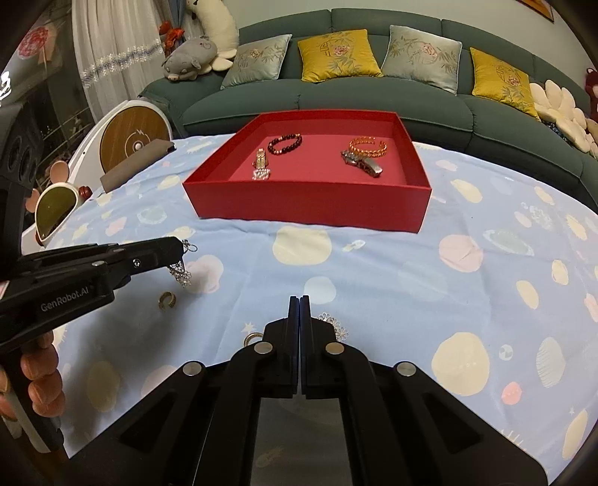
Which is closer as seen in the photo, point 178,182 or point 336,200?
point 336,200

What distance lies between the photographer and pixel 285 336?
0.09 meters

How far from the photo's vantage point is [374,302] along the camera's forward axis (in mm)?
155

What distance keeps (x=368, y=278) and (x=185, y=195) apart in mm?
265

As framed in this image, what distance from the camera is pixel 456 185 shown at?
0.776ft

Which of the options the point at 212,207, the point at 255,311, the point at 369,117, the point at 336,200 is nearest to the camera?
the point at 255,311

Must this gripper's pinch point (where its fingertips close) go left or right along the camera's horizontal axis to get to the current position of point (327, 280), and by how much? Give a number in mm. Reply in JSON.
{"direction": "right", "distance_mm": 21}

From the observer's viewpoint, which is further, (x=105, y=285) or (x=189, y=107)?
(x=189, y=107)

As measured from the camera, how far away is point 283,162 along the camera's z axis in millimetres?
313

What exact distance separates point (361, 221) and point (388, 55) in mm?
1243

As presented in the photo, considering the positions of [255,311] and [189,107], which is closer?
[255,311]

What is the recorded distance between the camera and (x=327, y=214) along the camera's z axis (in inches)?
7.98

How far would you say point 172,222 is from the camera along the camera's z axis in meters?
0.26

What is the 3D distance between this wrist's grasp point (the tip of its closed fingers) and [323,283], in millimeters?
46

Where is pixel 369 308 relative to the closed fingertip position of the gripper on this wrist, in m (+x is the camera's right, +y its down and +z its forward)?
(0.048, 0.010, 0.023)

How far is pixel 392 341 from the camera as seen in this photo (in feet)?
0.43

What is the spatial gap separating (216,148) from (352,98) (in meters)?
0.61

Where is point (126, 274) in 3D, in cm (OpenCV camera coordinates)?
(-8.9, 1.7, 9.4)

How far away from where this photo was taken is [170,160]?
0.40 meters

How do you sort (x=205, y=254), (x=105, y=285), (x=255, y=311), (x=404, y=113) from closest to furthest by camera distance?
(x=105, y=285), (x=255, y=311), (x=205, y=254), (x=404, y=113)

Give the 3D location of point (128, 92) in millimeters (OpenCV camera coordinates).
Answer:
(-1159, -1014, 973)

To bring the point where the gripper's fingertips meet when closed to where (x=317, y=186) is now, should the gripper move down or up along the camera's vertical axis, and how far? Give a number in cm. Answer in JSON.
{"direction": "up", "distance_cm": 8.1}

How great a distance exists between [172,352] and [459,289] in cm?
22.9

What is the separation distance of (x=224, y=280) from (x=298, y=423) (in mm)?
126

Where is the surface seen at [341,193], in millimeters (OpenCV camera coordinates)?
(34, -39, 182)

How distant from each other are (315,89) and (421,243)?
2.909ft

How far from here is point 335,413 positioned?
0.11m
